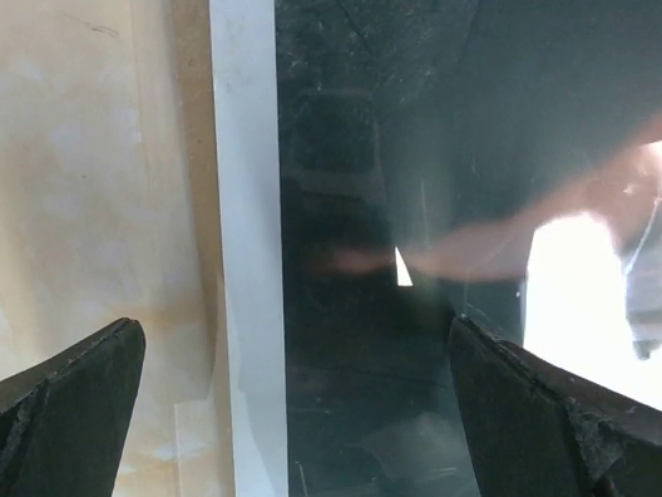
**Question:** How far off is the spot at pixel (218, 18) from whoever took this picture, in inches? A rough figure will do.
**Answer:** 6 in.

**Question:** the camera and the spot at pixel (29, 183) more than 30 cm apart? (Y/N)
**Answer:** N.

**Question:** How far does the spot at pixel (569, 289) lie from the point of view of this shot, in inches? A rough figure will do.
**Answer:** 6 in.

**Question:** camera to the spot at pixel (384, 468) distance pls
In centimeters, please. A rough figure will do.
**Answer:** 16 cm.

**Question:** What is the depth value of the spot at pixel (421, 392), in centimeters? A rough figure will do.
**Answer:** 16 cm.

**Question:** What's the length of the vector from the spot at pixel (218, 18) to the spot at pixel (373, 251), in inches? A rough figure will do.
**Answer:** 3 in.

